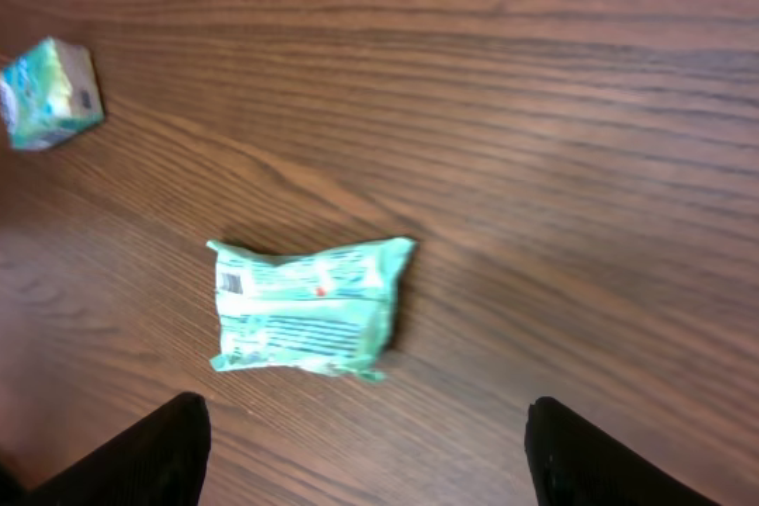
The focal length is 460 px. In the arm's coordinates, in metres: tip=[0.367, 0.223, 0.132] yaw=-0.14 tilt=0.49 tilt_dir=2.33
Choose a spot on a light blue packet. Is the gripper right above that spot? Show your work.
Light blue packet: pixel (305, 307)
Spot straight below the gripper: (482, 288)
Gap right in the image ~ -0.087 m
Gap up in the image ~ -0.013 m
Image right, in the arm's axes = (cos(yaw), sin(yaw)) = (cos(-0.14), sin(-0.14)) = (0.990, -0.140)
Image up, in the arm's axes = (-sin(yaw), cos(yaw)) = (0.140, 0.990)
Move = gap right * image right + gap up * image up = -0.087 * (0.990, -0.140) + (-0.013) * (0.140, 0.990) = (-0.088, -0.001) m
Target = tip + move = (0.367, 0.223) + (-0.088, -0.001) = (0.279, 0.222) m
Length of the move = sqrt((-0.088)**2 + (-0.001)**2) = 0.088 m
Lined up (within 0.02 m)? 0.088 >= 0.02, so no
